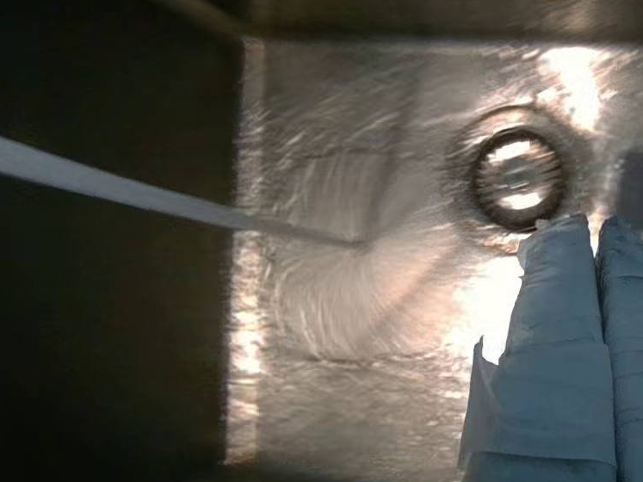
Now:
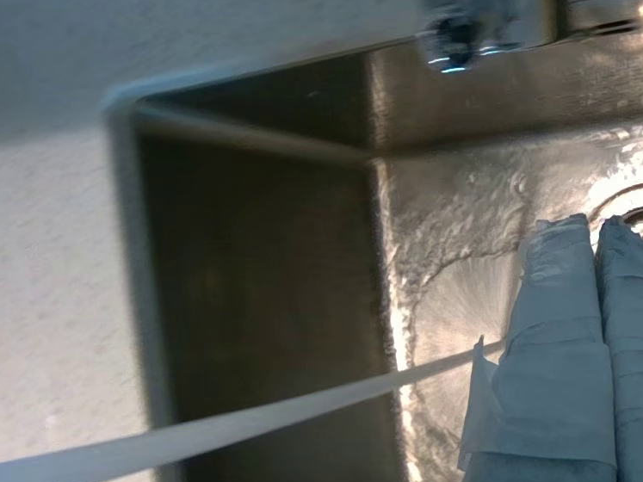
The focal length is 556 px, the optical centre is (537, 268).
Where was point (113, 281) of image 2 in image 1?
out of view
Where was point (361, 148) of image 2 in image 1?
[237, 18]
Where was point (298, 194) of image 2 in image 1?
[155, 37]
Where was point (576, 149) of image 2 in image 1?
[461, 61]
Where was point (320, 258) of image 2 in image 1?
[171, 114]
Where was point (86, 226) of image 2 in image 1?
out of view
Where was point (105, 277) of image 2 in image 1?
out of view
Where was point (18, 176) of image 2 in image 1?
out of view
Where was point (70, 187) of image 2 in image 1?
out of view
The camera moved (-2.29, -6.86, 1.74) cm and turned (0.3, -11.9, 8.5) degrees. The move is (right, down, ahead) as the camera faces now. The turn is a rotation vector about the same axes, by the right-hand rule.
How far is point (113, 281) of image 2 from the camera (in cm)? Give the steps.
In image 1: out of view, so can't triangulate
Depth ≈ 30.5 cm
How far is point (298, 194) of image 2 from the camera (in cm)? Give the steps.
In image 1: (155, 37)
Lens distortion: small
Corrected for the turn = (155, 37) rotated by (-0.3, 11.9, -8.5) degrees = (281, 110)
Parallax in y = 110 - 194 = -84 px
Pixels from centre = 110 - 268 = -158 px
Depth = (focal length × move down - pixels from centre × move ahead) / parallax = (556 × (-6.86) - (-158) × 1.74) / (-84) = (-3814.16 - (-274.92)) / (-84) = -3539.24 / (-84) = 42.1 cm
